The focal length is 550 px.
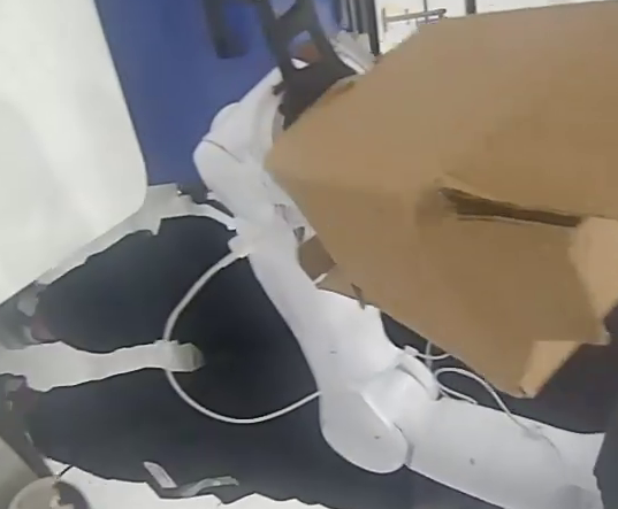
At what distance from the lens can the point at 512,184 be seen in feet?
0.344

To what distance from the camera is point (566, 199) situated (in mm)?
98

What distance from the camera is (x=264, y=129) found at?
1.116 ft

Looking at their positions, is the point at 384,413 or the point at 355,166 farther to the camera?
the point at 384,413

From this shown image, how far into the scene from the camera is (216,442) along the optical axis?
831 millimetres

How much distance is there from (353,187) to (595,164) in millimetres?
56

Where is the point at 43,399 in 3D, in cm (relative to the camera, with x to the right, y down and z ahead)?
(-50.2, 27.1, 104.1)

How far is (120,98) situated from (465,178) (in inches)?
23.33

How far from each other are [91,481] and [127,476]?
0.694 m

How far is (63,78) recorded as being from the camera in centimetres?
55.4

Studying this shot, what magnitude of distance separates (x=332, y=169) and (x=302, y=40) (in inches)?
7.84

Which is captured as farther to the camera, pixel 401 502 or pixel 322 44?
pixel 401 502

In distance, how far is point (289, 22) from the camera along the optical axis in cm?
30.4

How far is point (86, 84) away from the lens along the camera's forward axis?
0.585 metres

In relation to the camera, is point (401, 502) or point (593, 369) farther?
point (401, 502)

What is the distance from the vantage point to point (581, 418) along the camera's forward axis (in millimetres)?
596

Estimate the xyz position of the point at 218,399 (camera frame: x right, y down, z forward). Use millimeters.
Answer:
(-140, 220, 834)
